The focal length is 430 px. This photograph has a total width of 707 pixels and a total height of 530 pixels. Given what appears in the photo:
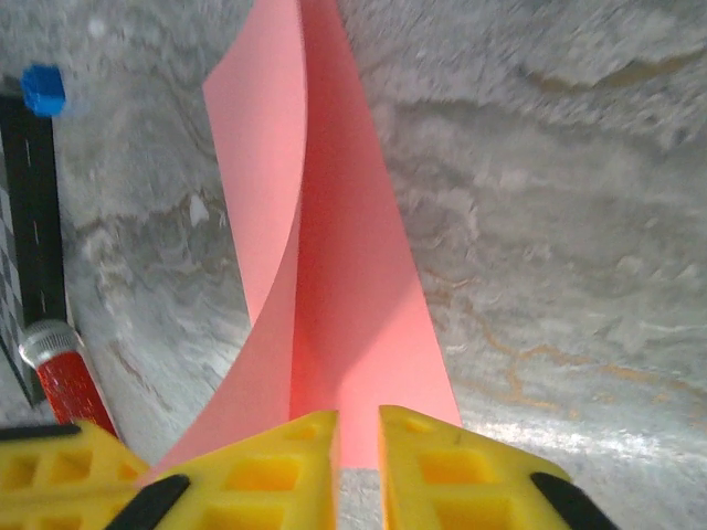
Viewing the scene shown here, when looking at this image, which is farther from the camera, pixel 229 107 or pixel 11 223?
pixel 11 223

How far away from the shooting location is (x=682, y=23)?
3.60 inches

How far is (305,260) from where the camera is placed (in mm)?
184

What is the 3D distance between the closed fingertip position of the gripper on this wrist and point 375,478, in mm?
102

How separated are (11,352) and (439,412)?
618mm

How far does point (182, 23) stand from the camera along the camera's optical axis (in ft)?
0.744

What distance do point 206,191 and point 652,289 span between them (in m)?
0.209

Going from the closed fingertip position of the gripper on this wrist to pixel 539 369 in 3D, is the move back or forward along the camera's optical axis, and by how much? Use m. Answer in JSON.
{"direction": "forward", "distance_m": 0.031}

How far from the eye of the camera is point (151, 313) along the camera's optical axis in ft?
1.039

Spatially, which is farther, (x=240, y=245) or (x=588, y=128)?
(x=240, y=245)

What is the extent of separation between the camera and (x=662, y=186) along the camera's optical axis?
0.098m

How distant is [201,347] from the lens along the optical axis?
0.270m

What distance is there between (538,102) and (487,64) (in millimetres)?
19

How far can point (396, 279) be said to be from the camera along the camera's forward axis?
0.154m

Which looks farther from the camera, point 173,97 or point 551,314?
point 173,97

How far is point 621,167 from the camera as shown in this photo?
103mm

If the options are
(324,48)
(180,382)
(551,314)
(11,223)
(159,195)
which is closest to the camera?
(551,314)

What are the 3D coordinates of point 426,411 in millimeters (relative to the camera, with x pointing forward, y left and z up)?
(153, -26, -52)

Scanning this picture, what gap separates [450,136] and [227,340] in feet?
0.572

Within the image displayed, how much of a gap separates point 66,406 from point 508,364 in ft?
1.451

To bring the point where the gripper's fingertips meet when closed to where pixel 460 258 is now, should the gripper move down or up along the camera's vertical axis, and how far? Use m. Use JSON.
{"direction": "up", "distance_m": 0.038}

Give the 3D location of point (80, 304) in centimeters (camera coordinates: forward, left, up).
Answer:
(44.6, 28.7, -4.0)

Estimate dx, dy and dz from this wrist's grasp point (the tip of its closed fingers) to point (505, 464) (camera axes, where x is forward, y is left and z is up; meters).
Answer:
(-0.027, -0.022, 0.005)

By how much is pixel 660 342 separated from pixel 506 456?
0.201ft

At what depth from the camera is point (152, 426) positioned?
355 millimetres

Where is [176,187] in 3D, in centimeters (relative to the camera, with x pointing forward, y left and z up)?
(26.0, 10.8, 4.8)

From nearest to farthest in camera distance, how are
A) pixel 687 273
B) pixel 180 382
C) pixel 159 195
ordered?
pixel 687 273, pixel 159 195, pixel 180 382
